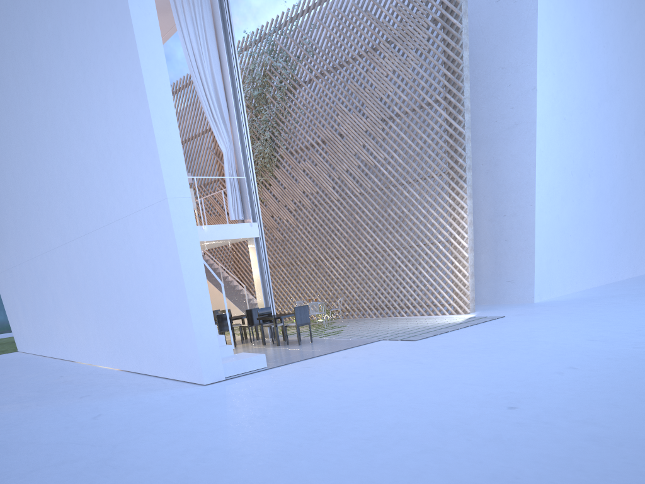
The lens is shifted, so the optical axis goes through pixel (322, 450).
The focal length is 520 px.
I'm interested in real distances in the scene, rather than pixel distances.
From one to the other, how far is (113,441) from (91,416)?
831 mm

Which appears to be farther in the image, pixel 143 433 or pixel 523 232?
pixel 523 232

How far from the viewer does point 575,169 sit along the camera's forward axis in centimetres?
702

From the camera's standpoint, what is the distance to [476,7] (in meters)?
6.40

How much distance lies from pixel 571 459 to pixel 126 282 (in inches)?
169

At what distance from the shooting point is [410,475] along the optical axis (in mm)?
1957

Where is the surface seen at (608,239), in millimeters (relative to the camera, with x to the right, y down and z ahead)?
(4424, -3254, 8009)

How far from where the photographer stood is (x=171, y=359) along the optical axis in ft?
14.9

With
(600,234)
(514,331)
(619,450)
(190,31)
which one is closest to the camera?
(619,450)

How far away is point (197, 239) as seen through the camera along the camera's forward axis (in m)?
3.94

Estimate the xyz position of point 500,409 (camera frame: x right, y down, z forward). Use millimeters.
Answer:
(894, -204, 2603)

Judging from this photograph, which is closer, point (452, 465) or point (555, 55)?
point (452, 465)

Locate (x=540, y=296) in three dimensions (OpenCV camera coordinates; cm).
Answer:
(295, -209, 703)

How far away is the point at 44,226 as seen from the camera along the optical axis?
20.4 ft

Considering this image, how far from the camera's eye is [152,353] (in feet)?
15.9

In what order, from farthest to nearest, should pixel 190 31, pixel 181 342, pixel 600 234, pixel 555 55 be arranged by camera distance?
pixel 600 234
pixel 555 55
pixel 190 31
pixel 181 342

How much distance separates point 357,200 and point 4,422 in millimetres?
5524

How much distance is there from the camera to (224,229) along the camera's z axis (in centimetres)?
606

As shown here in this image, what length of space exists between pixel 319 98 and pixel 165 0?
226 cm

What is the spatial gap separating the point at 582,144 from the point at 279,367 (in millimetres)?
5748

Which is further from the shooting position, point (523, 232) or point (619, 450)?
point (523, 232)

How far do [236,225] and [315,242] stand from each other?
2.13 metres

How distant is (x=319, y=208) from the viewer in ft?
25.6
